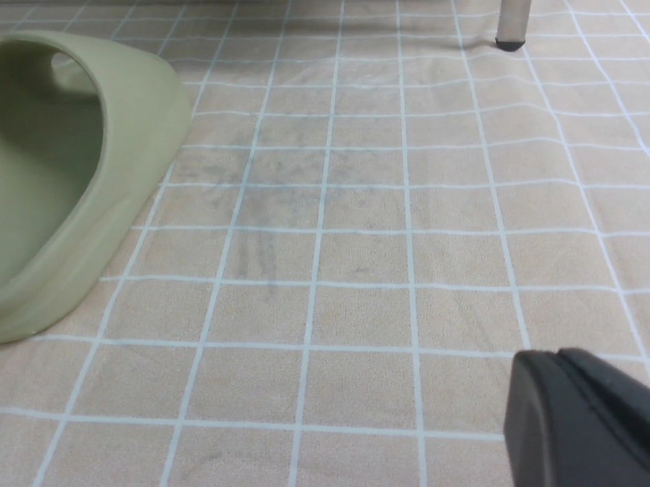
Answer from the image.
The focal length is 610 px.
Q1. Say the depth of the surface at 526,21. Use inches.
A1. 18.4 in

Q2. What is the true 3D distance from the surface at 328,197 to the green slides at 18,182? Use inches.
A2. 6.9 in

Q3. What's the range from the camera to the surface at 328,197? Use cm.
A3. 35.7 cm

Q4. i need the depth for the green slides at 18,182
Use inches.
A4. 13.7 in

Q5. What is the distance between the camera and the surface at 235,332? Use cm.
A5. 28.7 cm

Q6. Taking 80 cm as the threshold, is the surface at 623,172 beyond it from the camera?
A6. no

